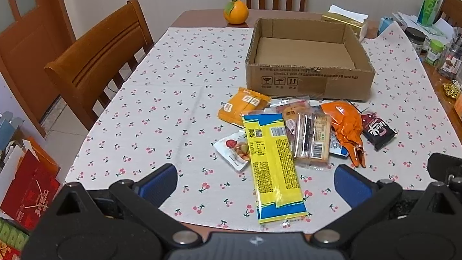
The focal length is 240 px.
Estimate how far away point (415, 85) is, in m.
0.525
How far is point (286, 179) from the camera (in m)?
0.329
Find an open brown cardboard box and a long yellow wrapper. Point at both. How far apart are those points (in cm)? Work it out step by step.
Open brown cardboard box: pixel (309, 83), depth: about 45.2 cm
Long yellow wrapper: pixel (274, 167), depth: about 33.9 cm
Offset in the image plane: about 15.3 cm
Depth offset = 45.2 - 33.9 = 11.3 cm
Straight-line distance = sqrt(offset in the image plane^2 + depth offset^2) = sqrt(15.3^2 + 11.3^2) = 19.0 cm
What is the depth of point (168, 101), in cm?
47.9
